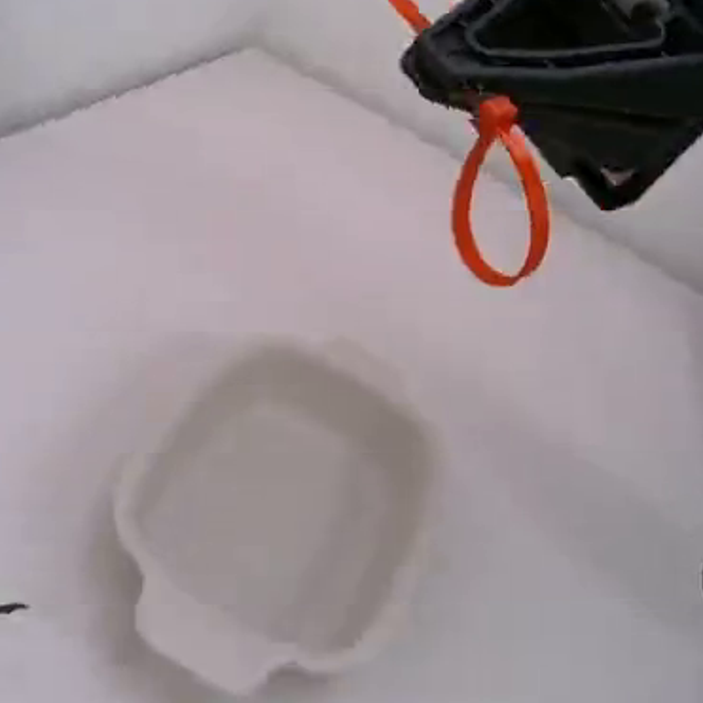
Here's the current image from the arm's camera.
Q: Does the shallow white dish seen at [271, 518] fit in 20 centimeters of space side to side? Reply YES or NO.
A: YES
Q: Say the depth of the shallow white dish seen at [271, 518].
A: The shallow white dish seen at [271, 518] sits about 0.400 meters away.
